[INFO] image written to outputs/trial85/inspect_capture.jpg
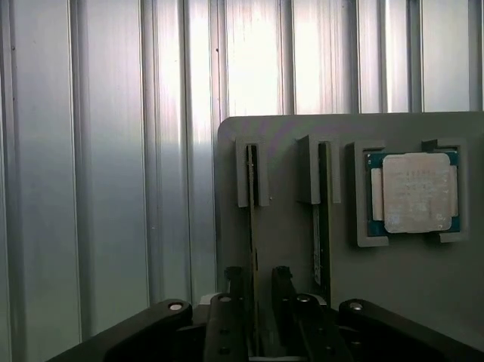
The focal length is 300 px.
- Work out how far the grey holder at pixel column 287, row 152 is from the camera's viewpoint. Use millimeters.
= 170
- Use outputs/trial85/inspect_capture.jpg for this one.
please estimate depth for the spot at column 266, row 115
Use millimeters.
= 170
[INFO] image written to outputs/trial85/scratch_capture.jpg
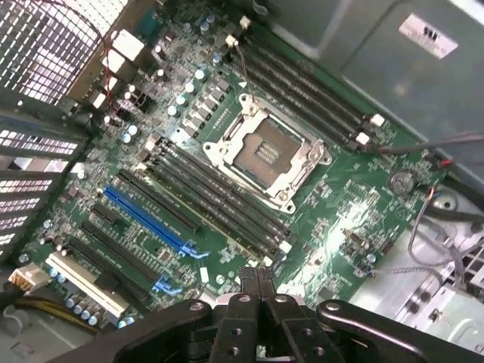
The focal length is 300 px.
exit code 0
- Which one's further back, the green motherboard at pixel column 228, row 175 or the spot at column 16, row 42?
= green motherboard at pixel column 228, row 175
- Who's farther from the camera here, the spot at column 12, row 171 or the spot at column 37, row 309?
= spot at column 37, row 309
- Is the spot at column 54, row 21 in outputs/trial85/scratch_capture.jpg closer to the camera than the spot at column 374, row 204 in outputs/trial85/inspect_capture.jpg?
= nope
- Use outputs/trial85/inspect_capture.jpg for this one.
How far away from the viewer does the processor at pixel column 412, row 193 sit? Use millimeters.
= 159
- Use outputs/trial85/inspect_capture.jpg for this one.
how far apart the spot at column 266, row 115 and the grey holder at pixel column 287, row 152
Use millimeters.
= 24
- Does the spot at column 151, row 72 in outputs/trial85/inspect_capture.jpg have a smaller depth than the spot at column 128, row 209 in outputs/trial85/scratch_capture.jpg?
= yep
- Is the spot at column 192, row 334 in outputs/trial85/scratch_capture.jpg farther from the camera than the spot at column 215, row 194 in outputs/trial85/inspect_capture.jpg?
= nope
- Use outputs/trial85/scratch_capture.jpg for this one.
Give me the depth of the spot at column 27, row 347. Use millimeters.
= 235
